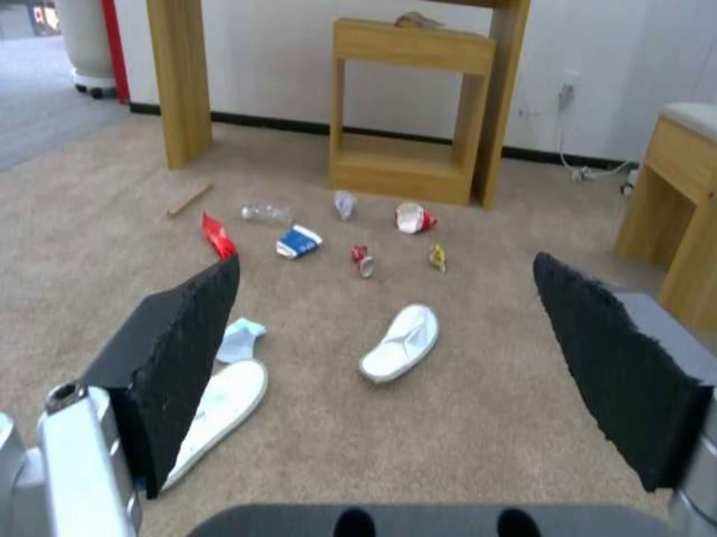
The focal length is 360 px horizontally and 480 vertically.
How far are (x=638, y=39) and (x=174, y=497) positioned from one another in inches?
93.23

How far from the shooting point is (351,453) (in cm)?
65.0

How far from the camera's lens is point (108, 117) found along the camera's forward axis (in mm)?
1976

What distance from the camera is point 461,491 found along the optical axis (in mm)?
616

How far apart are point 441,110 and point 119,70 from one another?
1899 mm

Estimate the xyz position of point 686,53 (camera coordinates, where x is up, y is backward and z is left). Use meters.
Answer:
(0.809, -1.772, -1.645)

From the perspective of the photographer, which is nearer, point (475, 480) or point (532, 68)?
point (475, 480)

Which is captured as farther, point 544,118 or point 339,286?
point 544,118

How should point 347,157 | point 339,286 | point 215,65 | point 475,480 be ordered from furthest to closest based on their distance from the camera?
point 215,65 > point 347,157 > point 339,286 > point 475,480

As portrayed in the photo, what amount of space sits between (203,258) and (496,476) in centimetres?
87.7

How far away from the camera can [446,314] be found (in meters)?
0.962

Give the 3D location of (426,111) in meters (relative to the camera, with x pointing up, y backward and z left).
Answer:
(0.646, -1.970, -0.367)

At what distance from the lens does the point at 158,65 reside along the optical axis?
1.362 meters

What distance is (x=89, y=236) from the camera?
1087 mm

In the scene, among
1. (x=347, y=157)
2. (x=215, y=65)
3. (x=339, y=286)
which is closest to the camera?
(x=339, y=286)

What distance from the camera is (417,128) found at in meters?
2.005

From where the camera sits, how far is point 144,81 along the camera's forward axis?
6.539ft

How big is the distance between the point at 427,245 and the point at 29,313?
109.3 cm

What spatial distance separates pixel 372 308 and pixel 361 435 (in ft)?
1.060

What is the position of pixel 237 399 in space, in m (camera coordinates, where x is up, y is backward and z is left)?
(-0.190, -0.685, 0.235)

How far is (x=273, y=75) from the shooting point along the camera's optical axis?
1.958 meters

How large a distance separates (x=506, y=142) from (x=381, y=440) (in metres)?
1.724
